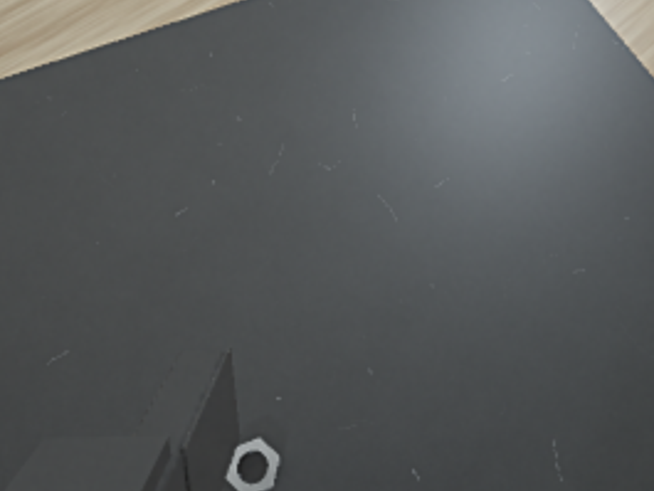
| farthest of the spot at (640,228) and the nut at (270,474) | spot at (640,228) |
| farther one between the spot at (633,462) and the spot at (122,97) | spot at (122,97) |
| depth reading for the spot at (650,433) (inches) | 9.9 |
